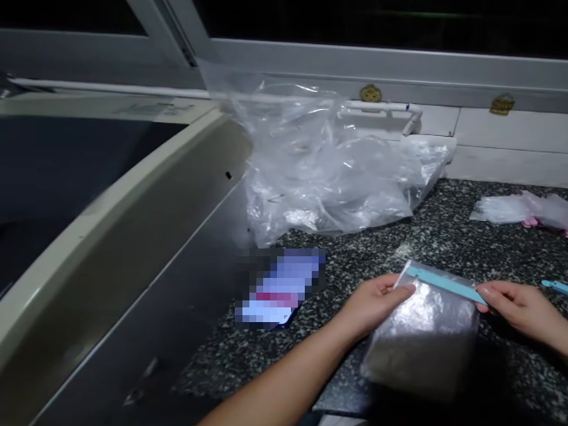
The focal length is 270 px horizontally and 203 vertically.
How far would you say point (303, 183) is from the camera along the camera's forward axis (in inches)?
20.49

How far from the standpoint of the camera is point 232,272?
0.49 metres

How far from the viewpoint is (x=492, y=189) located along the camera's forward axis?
514 millimetres

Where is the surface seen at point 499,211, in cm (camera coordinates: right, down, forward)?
(40.5, -1.3, 43.4)

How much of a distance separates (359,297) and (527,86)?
1.762ft

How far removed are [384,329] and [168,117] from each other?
1.593 feet

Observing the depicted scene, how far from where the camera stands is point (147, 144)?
43.8cm

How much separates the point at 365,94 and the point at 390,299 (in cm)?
49.3

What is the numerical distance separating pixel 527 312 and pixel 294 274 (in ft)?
1.06

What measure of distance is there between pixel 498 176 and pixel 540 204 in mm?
176

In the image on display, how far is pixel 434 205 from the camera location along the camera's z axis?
1.674 ft

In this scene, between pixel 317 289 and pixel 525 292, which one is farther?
pixel 317 289

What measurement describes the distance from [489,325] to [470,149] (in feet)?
1.54

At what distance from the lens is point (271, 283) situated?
0.43m

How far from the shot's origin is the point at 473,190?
1.728 ft

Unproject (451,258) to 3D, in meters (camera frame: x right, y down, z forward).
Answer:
(0.266, 0.097, 0.389)

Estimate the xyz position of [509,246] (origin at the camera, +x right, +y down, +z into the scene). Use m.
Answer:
(0.379, 0.072, 0.376)

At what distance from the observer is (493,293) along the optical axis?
0.773ft

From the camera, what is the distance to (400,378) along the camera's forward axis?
25.2 cm
